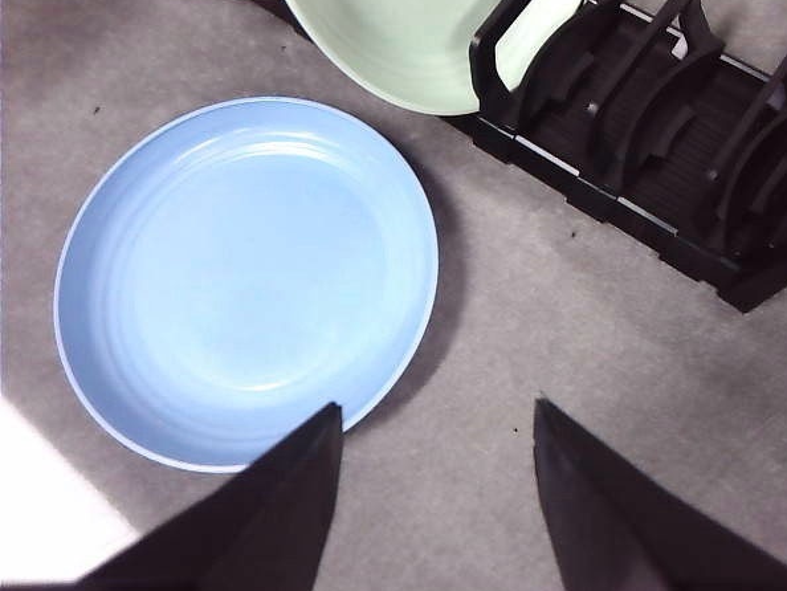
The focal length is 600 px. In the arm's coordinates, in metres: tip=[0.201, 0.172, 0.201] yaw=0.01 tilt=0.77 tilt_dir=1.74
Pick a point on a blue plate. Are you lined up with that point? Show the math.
Blue plate: at (245, 272)
Where the gripper would land if lowered vertically: (488, 477)
Offset right in the image: about -0.129 m
Offset up in the image: about 0.105 m
Image right, in the arm's axes = (cos(yaw), sin(yaw)) = (cos(0.01), sin(0.01)) = (1.000, 0.010)
Image up, in the arm's axes = (-sin(yaw), cos(yaw)) = (-0.010, 1.000)
Move = offset right * image right + offset up * image up = -0.129 * (1.000, 0.010) + 0.105 * (-0.010, 1.000) = (-0.130, 0.104) m
Goal = tip + move = (0.201, 0.172) + (-0.130, 0.104) = (0.071, 0.276) m
Distance to move = sqrt((-0.130)^2 + 0.104^2) = 0.166 m
Lined up (within 0.02 m)? 0.166 >= 0.02, so no
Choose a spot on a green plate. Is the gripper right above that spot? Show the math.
Green plate: at (410, 28)
Where the gripper would land if lowered vertically: (488, 477)
Offset right in the image: about -0.032 m
Offset up in the image: about 0.216 m
Image right, in the arm's axes = (cos(yaw), sin(yaw)) = (cos(0.01), sin(0.01)) = (1.000, 0.010)
Image up, in the arm's axes = (-sin(yaw), cos(yaw)) = (-0.010, 1.000)
Move = offset right * image right + offset up * image up = -0.032 * (1.000, 0.010) + 0.216 * (-0.010, 1.000) = (-0.034, 0.216) m
Goal = tip + move = (0.201, 0.172) + (-0.034, 0.216) = (0.167, 0.388) m
Distance to move = sqrt((-0.034)^2 + 0.216^2) = 0.219 m
Lined up (within 0.02 m)? 0.219 >= 0.02, so no
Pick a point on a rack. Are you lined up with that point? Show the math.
Rack: at (689, 161)
Where the gripper would land if lowered vertically: (488, 477)
Offset right in the image: about 0.110 m
Offset up in the image: about 0.159 m
Image right, in the arm's axes = (cos(yaw), sin(yaw)) = (cos(0.01), sin(0.01)) = (1.000, 0.010)
Image up, in the arm's axes = (-sin(yaw), cos(yaw)) = (-0.010, 1.000)
Move = offset right * image right + offset up * image up = 0.110 * (1.000, 0.010) + 0.159 * (-0.010, 1.000) = (0.108, 0.160) m
Goal = tip + move = (0.201, 0.172) + (0.108, 0.160) = (0.309, 0.332) m
Distance to move = sqrt(0.108^2 + 0.160^2) = 0.193 m
Lined up (within 0.02 m)? 0.193 >= 0.02, so no
